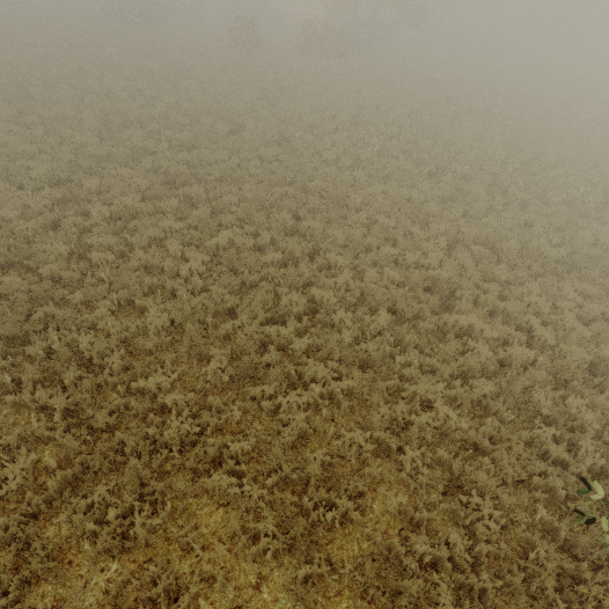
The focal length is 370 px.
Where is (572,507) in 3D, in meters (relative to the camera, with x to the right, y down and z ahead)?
(4.14, 3.15, 5.55)

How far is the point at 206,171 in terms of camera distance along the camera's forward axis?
14.3 metres

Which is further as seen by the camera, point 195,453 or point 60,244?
point 60,244

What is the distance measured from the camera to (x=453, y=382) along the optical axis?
24.6ft

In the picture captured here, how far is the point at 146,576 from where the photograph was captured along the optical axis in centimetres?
451

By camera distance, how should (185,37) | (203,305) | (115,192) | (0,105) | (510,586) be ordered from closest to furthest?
(510,586), (203,305), (115,192), (0,105), (185,37)

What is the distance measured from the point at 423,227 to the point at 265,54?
1195 inches

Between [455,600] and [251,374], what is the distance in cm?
469

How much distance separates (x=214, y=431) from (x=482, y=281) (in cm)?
807

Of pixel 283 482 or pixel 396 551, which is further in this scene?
pixel 283 482

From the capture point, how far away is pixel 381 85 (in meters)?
29.4

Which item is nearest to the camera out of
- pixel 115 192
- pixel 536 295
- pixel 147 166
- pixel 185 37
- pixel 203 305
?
pixel 203 305

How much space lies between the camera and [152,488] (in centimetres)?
536

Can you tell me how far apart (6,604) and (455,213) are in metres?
14.7

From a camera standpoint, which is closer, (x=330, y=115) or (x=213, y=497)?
(x=213, y=497)

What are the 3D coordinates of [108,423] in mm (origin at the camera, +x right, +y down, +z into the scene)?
(-3342, 2036, 6162)

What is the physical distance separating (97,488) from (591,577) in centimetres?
670

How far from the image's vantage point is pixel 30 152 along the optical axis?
13.5m

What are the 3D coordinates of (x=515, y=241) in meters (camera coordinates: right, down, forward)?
(7.06, -2.06, 12.59)

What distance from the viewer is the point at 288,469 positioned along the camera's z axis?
554 cm

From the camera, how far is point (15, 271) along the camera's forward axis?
9.08m
